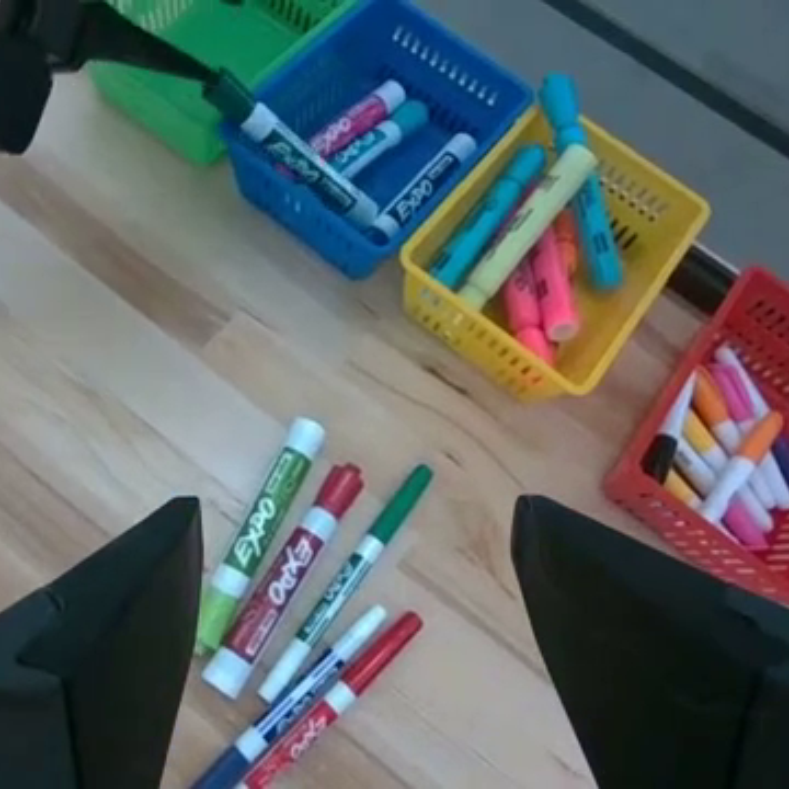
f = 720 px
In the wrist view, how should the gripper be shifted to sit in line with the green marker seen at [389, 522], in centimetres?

Right 3.6 centimetres and down 12.5 centimetres

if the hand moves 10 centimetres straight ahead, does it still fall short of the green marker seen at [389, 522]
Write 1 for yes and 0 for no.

1

